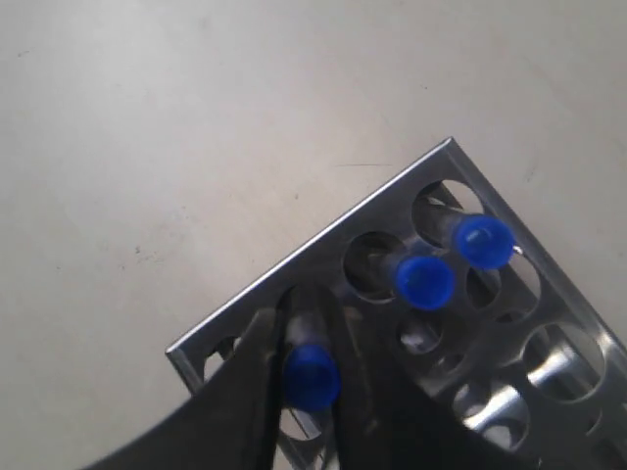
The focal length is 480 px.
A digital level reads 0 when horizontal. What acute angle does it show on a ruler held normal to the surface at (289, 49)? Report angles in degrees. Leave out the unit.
90

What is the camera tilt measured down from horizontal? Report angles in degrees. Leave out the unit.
83

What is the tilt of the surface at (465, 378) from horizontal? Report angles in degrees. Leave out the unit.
7

